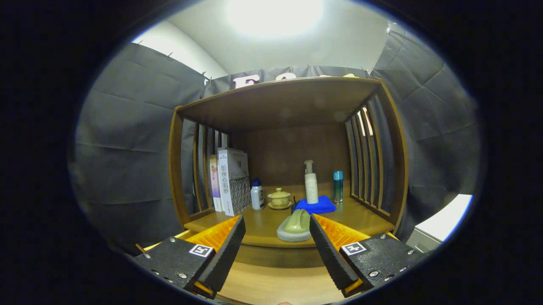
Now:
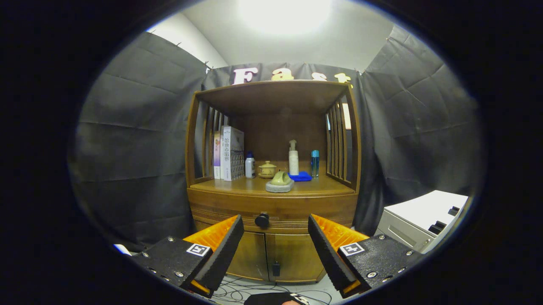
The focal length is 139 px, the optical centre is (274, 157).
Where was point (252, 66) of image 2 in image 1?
[253, 73]
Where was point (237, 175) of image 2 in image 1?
[242, 206]
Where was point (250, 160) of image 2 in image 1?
[257, 189]
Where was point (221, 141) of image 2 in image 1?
[218, 168]
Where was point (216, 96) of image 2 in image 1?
[207, 109]
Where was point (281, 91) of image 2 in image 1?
[287, 95]
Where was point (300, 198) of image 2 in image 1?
hidden
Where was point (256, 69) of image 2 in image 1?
[257, 76]
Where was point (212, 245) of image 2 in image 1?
on the gripper
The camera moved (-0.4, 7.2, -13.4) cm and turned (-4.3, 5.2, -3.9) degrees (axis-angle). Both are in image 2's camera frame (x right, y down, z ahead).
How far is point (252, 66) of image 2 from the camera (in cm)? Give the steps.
Same point in image 1: (253, 73)
Lens distortion: too large to triangulate
Estimated depth ~ 123.1 cm
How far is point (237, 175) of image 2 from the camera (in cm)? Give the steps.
Same point in image 1: (242, 206)
Lens distortion: too large to triangulate
Estimated depth ~ 59.3 cm
